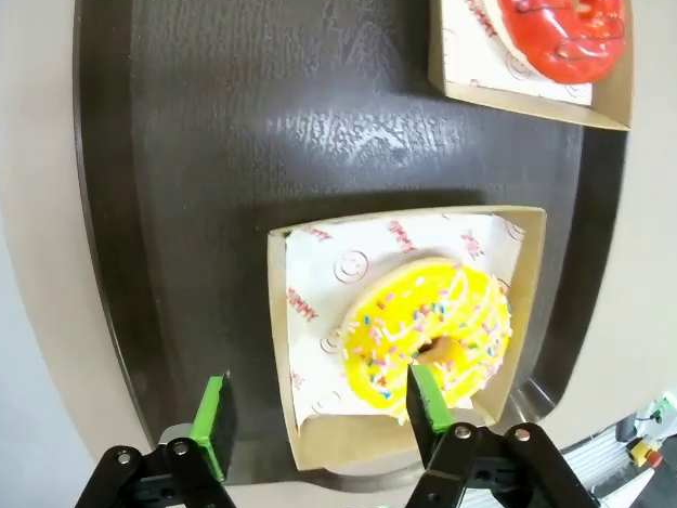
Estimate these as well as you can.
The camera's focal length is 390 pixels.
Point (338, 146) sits 7.2 in from the camera.
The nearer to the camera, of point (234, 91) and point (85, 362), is point (234, 91).
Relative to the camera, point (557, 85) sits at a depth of 7.3 in.
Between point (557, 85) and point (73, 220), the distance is 10.6 in.
